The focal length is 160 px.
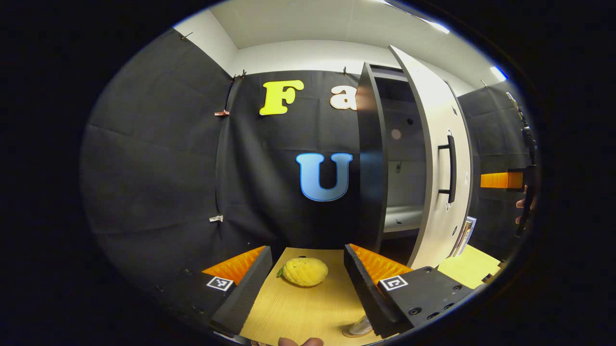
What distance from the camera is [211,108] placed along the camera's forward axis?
65.7 centimetres

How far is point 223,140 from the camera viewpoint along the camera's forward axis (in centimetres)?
77.3

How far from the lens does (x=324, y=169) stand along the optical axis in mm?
821

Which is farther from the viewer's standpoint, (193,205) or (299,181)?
(299,181)

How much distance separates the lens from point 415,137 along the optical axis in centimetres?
64.6

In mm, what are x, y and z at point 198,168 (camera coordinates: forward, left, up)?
(615, 526, 37)

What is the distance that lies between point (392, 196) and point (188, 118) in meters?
1.07

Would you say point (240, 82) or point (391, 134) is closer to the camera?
point (391, 134)

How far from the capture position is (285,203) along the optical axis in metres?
0.83

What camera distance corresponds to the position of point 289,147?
32.56 inches

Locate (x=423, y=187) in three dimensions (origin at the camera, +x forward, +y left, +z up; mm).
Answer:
(647, -619, -76)

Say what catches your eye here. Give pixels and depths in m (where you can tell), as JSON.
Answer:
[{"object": "light wood-grain bench", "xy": [298, 312]}, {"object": "bumpy yellow fruit", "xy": [304, 271], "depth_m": 0.475}, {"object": "cabinet", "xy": [373, 163], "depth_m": 0.504}]

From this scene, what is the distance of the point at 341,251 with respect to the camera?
30.44 inches

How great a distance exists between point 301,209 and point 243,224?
1.219 feet

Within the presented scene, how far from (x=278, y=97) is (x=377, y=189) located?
31.59 inches

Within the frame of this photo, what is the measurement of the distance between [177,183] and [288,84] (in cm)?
88.5

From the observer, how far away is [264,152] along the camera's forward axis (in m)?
0.82

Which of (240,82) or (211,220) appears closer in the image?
(211,220)
